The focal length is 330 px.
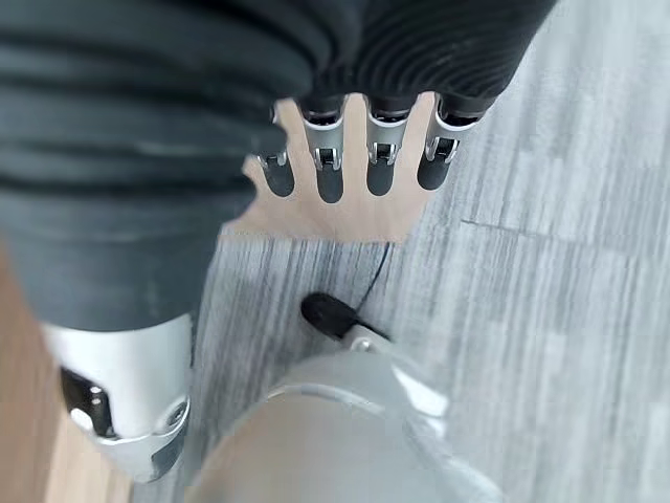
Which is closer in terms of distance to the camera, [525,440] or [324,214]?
[324,214]

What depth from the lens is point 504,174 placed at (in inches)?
24.47

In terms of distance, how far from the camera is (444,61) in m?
0.072

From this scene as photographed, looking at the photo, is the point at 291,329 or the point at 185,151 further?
the point at 291,329

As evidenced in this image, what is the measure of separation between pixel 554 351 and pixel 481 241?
232 millimetres

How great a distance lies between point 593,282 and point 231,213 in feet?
2.410

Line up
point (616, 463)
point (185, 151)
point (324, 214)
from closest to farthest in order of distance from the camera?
point (185, 151)
point (324, 214)
point (616, 463)

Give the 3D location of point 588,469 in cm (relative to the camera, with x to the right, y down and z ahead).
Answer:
(47.0, 35.3, 56.8)

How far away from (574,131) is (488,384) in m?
0.497

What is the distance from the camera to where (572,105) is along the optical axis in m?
0.624

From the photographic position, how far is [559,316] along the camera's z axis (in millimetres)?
594

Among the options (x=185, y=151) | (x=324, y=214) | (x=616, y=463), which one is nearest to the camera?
(x=185, y=151)

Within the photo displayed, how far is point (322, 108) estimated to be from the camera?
0.379 ft

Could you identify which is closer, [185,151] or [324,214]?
[185,151]

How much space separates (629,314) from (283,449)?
69.0 centimetres

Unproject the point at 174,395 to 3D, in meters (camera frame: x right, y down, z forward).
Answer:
(-0.034, 0.031, 0.079)

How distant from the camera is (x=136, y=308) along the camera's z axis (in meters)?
0.068

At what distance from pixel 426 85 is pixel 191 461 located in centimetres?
72.0

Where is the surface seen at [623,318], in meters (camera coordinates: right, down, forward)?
(0.542, 0.091, 0.586)

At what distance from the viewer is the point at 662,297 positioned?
1.913ft

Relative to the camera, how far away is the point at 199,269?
76 millimetres

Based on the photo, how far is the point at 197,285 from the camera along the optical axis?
0.265ft

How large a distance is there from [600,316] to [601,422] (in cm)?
18.4
